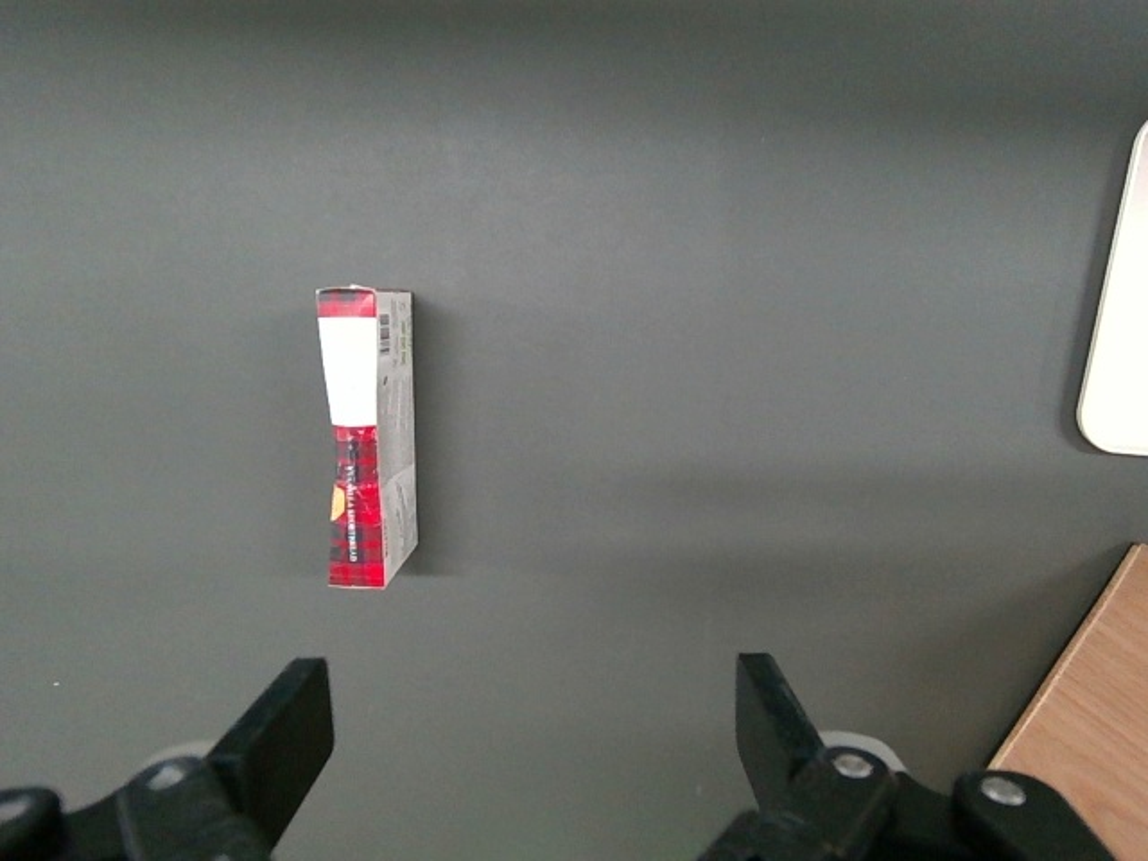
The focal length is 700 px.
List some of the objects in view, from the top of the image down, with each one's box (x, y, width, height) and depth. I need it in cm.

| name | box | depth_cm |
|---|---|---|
| red and white box | [316, 285, 102, 303] | 43.6 |
| wooden board | [990, 545, 158, 316] | 51.0 |

